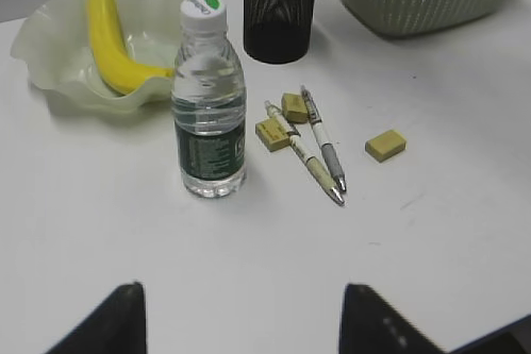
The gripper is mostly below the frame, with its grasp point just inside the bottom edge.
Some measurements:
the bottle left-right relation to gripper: left
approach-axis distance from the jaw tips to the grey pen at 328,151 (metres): 0.36
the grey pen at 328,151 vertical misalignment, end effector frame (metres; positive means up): -0.07
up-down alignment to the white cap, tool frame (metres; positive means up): 0.06
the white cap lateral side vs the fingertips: left
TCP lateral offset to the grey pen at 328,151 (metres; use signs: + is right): 0.09
